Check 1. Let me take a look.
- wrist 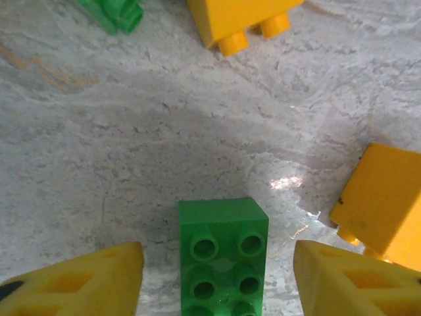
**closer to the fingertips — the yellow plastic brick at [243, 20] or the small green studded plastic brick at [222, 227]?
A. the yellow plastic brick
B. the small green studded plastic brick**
B

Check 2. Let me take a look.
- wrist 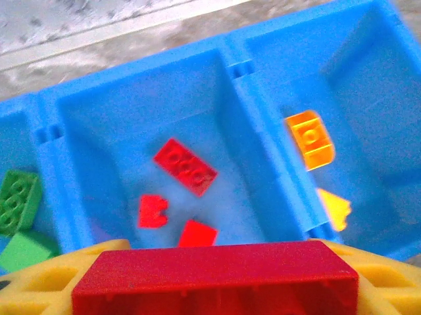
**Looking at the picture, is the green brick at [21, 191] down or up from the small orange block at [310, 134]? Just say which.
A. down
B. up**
A

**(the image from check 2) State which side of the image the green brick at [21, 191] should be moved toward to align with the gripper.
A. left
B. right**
B

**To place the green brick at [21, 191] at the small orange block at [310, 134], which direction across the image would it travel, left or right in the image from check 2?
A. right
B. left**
A

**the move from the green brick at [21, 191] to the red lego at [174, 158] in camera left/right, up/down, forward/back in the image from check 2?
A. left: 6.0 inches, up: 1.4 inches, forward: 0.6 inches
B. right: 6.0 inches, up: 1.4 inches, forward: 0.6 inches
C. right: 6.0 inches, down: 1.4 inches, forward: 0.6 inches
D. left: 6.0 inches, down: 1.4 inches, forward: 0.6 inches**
B

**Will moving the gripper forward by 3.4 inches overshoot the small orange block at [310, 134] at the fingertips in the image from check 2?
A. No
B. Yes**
A

